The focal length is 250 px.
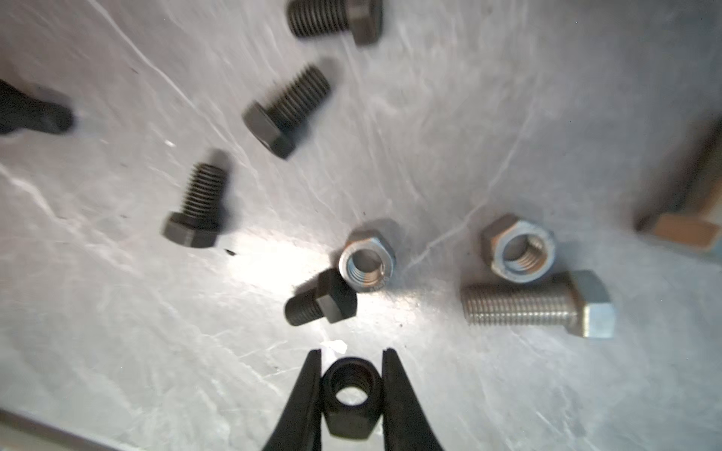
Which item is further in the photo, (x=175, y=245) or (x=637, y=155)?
(x=175, y=245)

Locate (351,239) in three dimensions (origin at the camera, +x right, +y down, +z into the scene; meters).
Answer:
(0.000, 0.009, 0.114)

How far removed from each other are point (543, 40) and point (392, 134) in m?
0.06

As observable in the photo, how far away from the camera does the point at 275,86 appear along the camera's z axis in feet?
0.36

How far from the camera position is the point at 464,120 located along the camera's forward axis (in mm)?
104

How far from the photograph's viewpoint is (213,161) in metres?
0.12

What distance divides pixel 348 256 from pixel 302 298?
31mm

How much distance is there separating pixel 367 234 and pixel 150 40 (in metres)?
0.13

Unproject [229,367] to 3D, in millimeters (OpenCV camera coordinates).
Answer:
(-72, 82, 149)

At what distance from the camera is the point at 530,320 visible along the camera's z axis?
10.3 centimetres

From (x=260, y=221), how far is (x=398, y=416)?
0.10 m

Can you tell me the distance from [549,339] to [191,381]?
0.661 feet

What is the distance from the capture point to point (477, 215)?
0.369 ft

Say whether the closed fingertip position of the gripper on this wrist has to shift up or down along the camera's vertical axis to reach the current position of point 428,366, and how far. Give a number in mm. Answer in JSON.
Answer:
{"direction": "down", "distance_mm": 22}

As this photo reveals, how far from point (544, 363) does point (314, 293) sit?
11.8cm

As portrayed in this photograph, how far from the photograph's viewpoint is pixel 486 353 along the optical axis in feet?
0.42

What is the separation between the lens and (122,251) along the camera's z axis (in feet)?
0.46

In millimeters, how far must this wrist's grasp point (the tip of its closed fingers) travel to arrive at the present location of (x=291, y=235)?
61

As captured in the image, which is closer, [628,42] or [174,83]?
[628,42]

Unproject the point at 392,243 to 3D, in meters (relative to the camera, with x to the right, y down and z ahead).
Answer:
(0.019, 0.011, 0.120)

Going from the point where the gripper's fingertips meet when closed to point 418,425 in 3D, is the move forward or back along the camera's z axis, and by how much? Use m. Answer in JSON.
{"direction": "back", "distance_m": 0.034}

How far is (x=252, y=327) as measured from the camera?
14.1cm

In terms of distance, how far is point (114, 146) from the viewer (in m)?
0.13

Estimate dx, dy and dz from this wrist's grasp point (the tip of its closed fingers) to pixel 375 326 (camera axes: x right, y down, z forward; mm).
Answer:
(13, 2, 37)

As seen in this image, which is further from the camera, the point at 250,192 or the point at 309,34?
the point at 250,192
